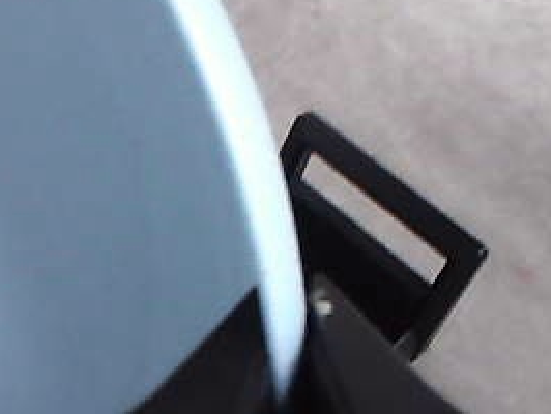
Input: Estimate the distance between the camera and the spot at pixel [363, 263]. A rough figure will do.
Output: About 492 mm
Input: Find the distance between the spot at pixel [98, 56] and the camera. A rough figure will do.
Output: About 139 mm
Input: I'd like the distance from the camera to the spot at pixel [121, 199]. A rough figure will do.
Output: About 147 mm
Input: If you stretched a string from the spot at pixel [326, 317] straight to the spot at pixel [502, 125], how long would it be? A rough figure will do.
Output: About 589 mm
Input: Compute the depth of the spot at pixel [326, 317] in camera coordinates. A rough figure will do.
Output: About 117 mm
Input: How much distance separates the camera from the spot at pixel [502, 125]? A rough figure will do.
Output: About 679 mm
